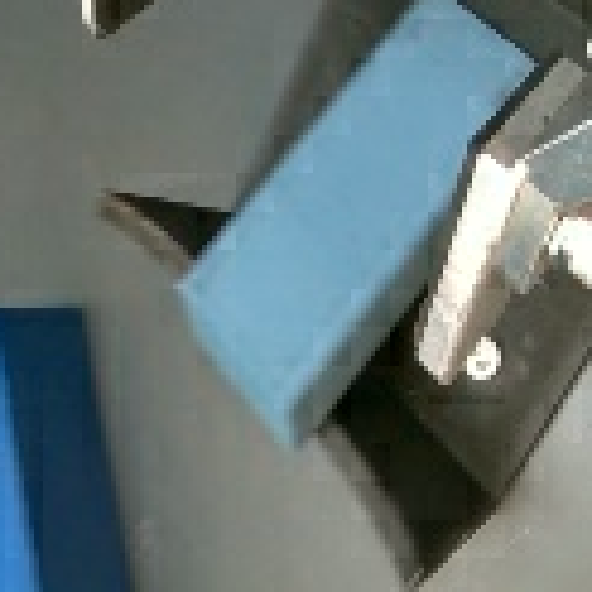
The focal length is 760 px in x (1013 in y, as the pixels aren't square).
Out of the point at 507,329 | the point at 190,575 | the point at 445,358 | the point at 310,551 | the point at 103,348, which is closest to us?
the point at 445,358

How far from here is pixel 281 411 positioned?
181mm

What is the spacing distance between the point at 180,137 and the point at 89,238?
5.7cm

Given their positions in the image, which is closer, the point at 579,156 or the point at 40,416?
the point at 579,156

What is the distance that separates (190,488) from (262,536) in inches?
1.37

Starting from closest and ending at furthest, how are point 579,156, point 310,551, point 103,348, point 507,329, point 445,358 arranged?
point 579,156 < point 445,358 < point 507,329 < point 310,551 < point 103,348

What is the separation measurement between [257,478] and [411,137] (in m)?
0.123

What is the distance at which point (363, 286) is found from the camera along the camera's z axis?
0.624 ft

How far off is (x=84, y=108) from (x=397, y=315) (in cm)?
18.2

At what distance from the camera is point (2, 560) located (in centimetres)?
27.6

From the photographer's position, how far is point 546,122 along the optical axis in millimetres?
105

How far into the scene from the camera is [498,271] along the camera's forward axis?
11.6 centimetres

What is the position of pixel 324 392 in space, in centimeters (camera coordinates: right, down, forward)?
(0.7, 1.8, 19.1)

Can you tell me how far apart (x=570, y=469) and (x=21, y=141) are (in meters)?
0.255

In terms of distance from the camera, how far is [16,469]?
27.4cm

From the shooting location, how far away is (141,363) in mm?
309

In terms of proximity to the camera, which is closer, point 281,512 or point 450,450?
point 450,450

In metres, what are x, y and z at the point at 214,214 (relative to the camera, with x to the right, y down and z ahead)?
(-0.029, -0.021, 0.262)

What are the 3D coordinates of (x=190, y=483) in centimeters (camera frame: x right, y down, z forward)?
(-4.2, 5.6, 29.7)

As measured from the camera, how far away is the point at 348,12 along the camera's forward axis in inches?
10.19

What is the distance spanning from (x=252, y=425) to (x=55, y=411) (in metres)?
0.082

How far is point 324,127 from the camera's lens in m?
0.208

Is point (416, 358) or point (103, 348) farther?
point (103, 348)
